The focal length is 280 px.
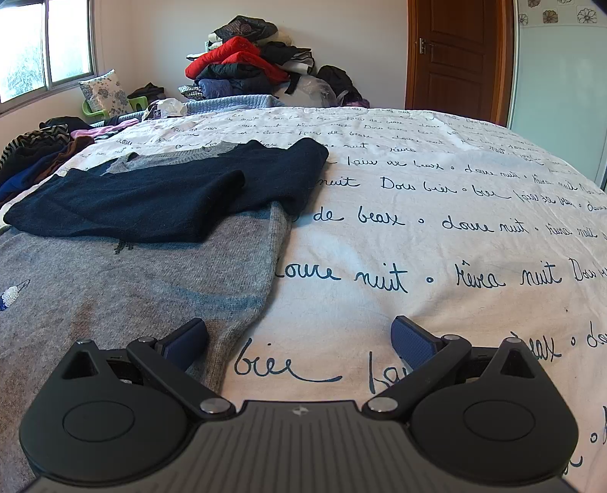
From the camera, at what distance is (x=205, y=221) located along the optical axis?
0.662ft

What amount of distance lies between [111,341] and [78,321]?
3.6 centimetres

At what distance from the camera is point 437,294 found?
15.3cm

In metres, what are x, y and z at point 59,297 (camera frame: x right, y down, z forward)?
(-0.174, 0.035, 0.147)

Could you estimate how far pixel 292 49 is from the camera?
68.43 inches

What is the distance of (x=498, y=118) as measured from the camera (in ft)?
3.777

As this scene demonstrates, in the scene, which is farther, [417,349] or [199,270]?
[199,270]

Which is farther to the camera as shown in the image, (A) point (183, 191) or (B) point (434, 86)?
(B) point (434, 86)

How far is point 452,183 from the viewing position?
274 mm

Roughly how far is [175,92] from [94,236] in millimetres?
2826

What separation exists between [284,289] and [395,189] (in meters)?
0.162

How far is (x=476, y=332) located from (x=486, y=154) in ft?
1.148

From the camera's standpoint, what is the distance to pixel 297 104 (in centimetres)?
180.0

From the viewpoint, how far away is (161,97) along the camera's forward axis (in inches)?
90.49

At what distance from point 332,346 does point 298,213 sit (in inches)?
4.63

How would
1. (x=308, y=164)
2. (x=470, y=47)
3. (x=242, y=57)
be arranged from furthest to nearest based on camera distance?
(x=470, y=47) > (x=242, y=57) > (x=308, y=164)

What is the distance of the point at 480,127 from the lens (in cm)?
54.9

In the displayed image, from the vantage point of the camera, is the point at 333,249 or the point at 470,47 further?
the point at 470,47

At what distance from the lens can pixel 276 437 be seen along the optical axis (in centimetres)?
4.6

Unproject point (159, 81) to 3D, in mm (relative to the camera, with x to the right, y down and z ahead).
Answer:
(-1443, -1671, 2268)

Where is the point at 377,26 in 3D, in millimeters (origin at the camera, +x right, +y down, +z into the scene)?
(608, -1805, 1780)

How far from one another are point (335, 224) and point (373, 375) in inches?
4.87

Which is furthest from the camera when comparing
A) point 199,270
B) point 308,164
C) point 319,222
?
point 308,164
